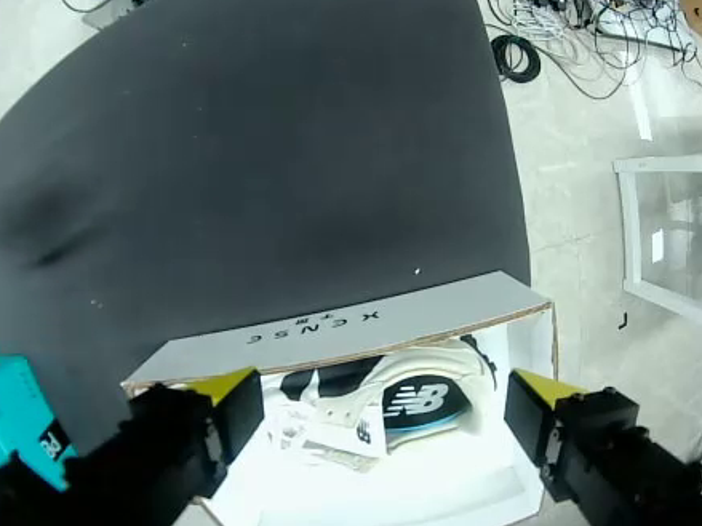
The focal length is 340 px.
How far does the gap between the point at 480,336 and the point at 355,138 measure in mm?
231

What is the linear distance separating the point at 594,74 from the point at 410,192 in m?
1.288

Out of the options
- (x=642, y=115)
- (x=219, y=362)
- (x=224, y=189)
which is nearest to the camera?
(x=219, y=362)

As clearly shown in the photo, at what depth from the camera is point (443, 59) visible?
10.86 inches

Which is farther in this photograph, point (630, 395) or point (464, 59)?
point (630, 395)

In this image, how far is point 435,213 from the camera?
1.006ft

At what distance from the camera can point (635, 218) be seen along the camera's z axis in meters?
0.973

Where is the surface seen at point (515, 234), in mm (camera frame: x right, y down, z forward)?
(164, -29, 308)

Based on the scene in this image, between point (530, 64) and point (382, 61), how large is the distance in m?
1.028

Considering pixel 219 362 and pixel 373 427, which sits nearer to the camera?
pixel 373 427

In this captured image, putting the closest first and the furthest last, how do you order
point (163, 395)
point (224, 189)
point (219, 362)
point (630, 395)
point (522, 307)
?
point (163, 395)
point (522, 307)
point (219, 362)
point (224, 189)
point (630, 395)

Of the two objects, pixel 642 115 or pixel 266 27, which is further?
pixel 642 115

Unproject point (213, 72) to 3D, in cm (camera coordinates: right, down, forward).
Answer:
(-14.5, -19.1, 28.4)

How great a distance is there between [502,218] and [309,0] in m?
0.300

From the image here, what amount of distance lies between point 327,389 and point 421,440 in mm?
92

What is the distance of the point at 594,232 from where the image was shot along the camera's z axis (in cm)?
105.6

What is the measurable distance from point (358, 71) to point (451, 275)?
0.714ft

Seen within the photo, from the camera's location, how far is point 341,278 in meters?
0.322

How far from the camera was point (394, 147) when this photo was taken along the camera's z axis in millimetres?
296

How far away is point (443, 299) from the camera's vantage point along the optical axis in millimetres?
283

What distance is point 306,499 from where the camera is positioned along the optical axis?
1.273 feet

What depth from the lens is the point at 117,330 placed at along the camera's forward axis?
1.131 feet

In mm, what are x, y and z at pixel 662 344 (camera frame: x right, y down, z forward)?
(1615, 447, 1155)
